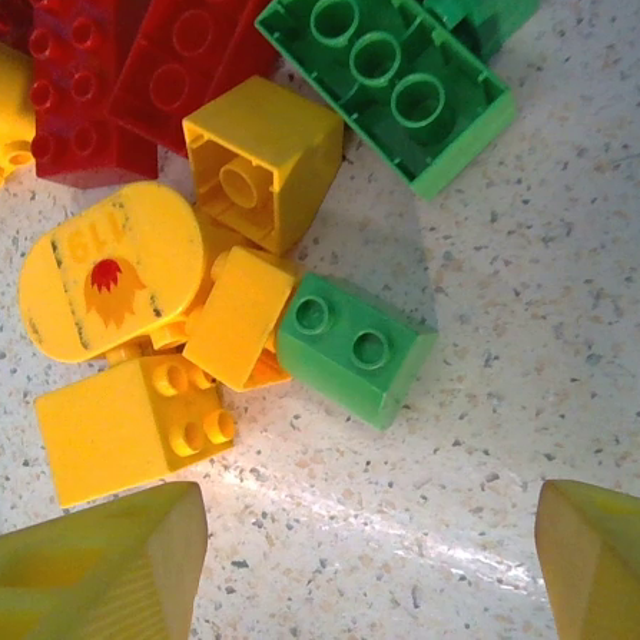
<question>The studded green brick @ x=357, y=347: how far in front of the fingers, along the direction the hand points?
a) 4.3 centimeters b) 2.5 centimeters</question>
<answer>a)</answer>
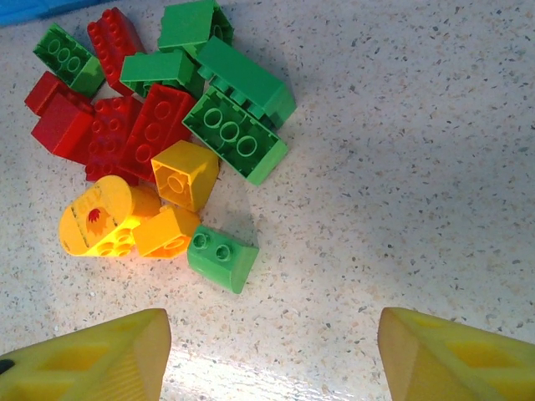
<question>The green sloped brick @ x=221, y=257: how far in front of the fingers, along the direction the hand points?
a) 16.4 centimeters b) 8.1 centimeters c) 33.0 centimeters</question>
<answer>b)</answer>
